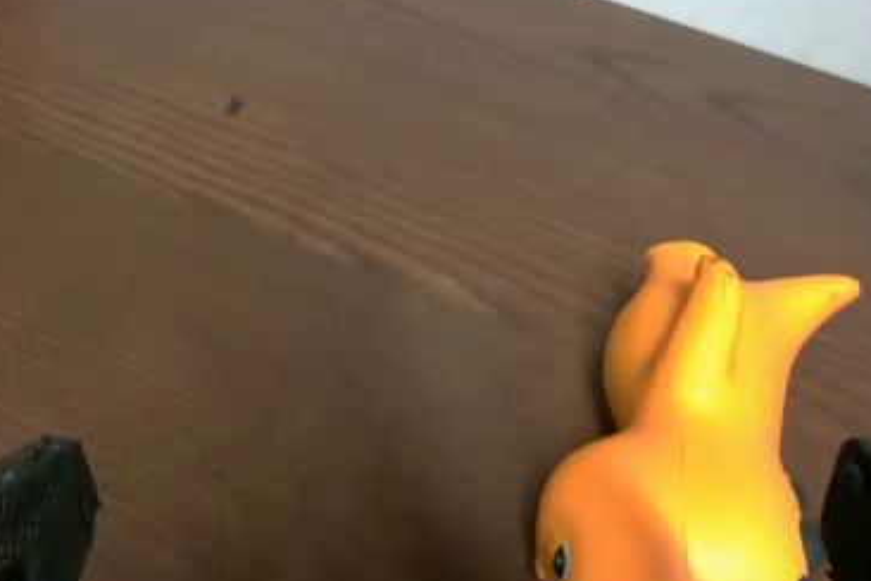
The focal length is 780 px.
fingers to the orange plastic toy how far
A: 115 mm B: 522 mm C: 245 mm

A

